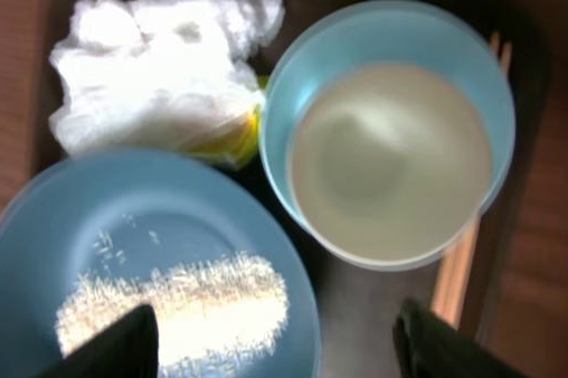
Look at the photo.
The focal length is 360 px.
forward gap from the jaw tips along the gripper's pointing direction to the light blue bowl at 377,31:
11.9 centimeters
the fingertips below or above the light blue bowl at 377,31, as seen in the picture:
below
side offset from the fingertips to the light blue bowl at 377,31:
5.0 centimeters right
